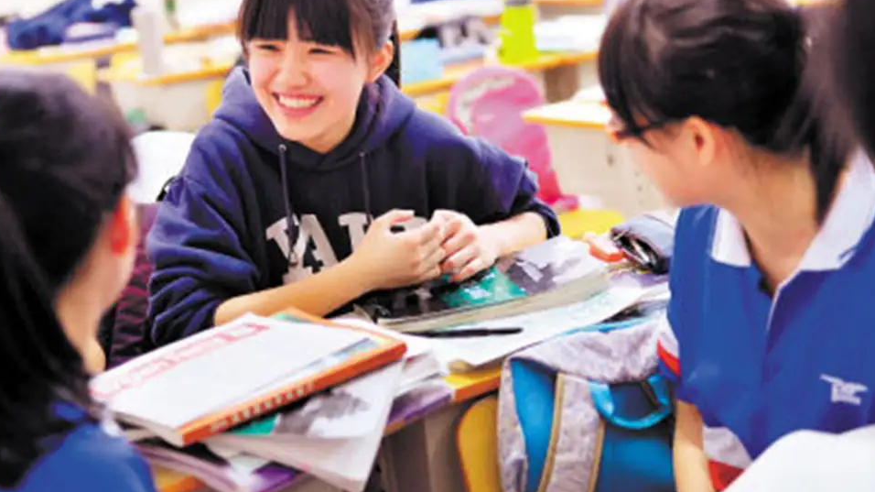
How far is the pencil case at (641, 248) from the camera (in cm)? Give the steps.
Edge pixels: (609, 236), (674, 236)
Physical size across the line of sight ≈ 10.2 cm
Size in the image = 674 - 609 = 65 px
Focal length ≈ 1170 px
Distance = focal length × physical size / size in the image = 1170 × 10.2 / 65 = 183.6 cm
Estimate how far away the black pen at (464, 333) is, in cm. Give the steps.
Edge pixels: (408, 334), (523, 329)
Physical size across the line of sight ≈ 15.9 cm
Size in the image = √((523 - 408)² + (334 - 329)²) = 115 px
Distance = focal length × physical size / size in the image = 1170 × 15.9 / 115 = 161.8 cm
